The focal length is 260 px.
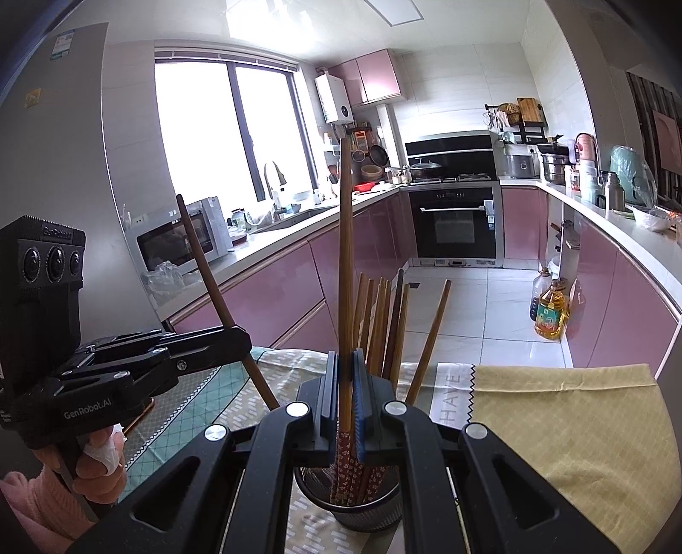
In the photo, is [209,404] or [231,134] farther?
[231,134]

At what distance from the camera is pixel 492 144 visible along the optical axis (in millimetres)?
1890

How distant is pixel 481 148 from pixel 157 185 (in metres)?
2.572

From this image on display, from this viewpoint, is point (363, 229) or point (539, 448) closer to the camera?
point (539, 448)

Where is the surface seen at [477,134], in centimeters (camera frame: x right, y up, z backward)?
(127.2, 152.3, -189.2)

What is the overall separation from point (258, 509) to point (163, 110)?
1769 mm

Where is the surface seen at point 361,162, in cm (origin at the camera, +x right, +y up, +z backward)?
(18.9, 138.3, -247.7)

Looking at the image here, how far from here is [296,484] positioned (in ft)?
0.751

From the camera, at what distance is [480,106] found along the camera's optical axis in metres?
1.792

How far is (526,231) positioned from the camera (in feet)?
5.801

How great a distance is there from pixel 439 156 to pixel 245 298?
221.9cm

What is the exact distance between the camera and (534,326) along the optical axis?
4.291 ft

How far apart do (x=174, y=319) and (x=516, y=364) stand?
1513 mm

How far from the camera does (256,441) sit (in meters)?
0.063

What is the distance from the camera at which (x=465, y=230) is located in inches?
81.21

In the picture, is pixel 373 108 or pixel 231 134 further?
pixel 373 108

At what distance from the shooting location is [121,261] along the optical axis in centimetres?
44.6

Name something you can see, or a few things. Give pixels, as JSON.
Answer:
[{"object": "yellow cloth", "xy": [567, 426]}, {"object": "mesh utensil holder", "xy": [366, 507]}]
